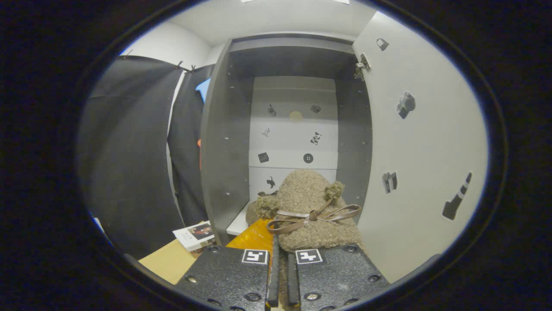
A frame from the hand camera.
Q: Next: depth of pixel (x=198, y=160) minus depth of pixel (x=245, y=74).
A: 39.4 cm
Q: Judging from the image, how far is pixel (x=190, y=220) from pixel (x=198, y=160)?
A: 57.5 cm
Q: Give me the depth of pixel (x=343, y=138).
A: 43.5 cm
Q: Need to know if pixel (x=236, y=230) is further from the camera than pixel (x=190, y=220).
A: No
Q: Find the real distance, not the image one, between pixel (x=343, y=138) and pixel (x=245, y=74).
A: 42.8 cm
Q: How far away does pixel (x=265, y=121) sit from the point where this was shot?
A: 50.5 cm
Q: depth from camera for pixel (x=248, y=201)
A: 50.4 cm
